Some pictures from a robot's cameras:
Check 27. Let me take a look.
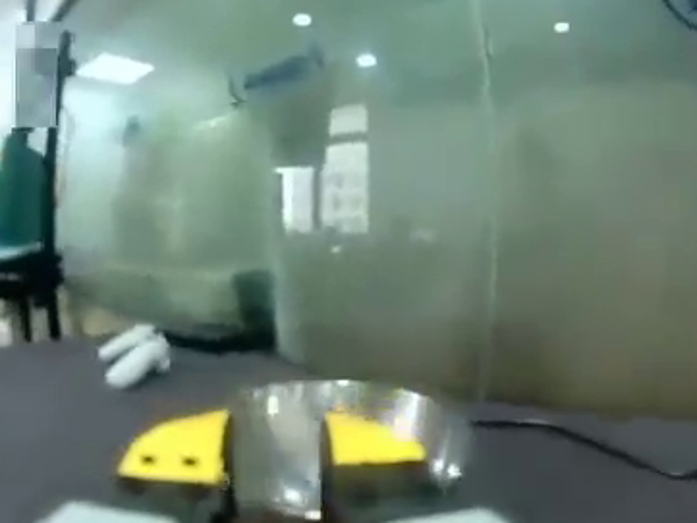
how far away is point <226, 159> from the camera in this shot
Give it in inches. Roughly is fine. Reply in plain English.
It's roughly 32 inches from the lens.
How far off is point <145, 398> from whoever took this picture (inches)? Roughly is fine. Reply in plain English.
About 19 inches from the camera.
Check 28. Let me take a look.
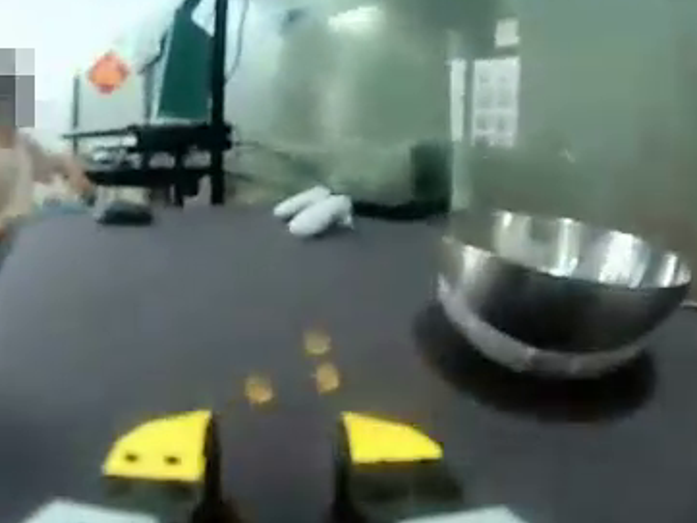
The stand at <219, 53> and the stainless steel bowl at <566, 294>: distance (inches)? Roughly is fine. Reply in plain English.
Around 37 inches.
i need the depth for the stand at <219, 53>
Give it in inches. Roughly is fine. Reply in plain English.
That's 34 inches.
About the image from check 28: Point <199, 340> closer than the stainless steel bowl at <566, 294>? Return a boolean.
False
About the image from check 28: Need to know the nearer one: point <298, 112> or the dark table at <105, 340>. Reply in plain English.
Closer: the dark table at <105, 340>
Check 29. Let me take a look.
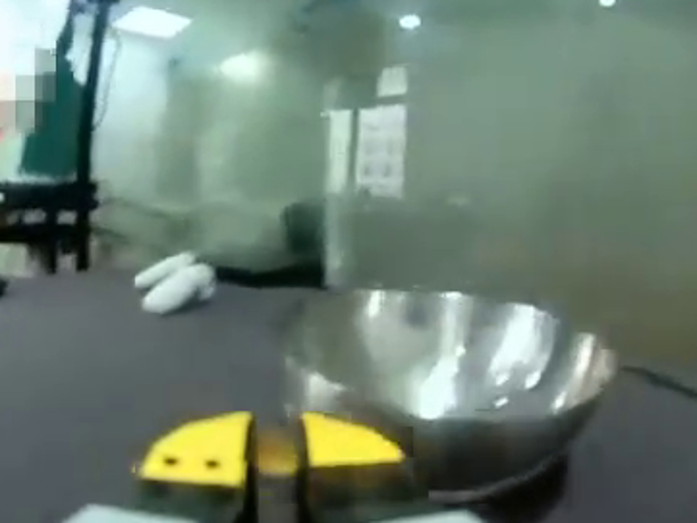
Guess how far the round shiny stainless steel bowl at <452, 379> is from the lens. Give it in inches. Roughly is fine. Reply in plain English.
That's 11 inches.
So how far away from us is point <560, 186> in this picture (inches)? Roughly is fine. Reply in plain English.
19 inches or so.
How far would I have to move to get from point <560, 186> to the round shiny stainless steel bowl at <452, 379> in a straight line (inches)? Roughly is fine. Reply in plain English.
~13 inches
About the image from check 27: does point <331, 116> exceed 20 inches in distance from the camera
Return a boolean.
True
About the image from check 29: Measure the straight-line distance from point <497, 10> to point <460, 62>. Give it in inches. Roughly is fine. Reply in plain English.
I'd say 4 inches.
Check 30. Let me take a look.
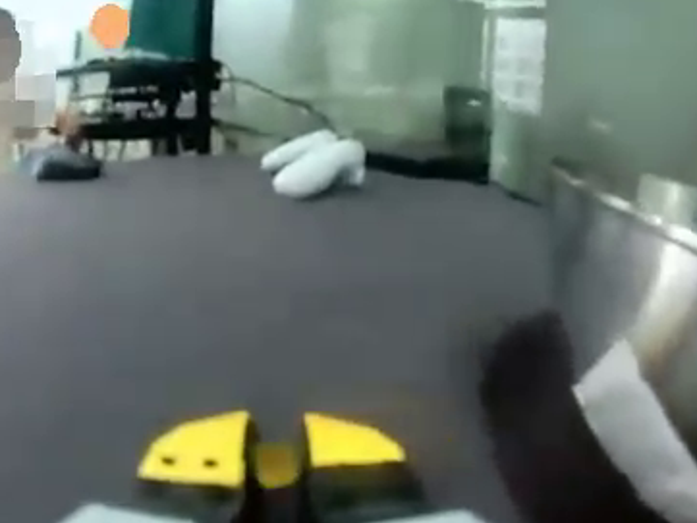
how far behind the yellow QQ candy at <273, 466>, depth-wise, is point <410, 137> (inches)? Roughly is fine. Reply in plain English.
Just about 24 inches.
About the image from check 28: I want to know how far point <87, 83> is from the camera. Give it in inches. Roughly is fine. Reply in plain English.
Looks like 99 inches.
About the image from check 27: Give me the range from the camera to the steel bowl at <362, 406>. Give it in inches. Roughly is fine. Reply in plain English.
Around 14 inches.
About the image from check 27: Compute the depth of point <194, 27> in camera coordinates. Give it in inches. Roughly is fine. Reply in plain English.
Point <194, 27> sits about 34 inches away.
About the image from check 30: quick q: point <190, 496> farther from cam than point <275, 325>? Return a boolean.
False
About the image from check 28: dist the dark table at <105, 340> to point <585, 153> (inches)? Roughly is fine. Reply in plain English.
approx 25 inches
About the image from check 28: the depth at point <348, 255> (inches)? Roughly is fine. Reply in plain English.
Maybe 20 inches.
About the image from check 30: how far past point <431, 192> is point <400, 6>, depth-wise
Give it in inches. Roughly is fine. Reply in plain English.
Point <400, 6> is farther by 6 inches.
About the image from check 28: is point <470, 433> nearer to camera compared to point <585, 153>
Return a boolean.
True
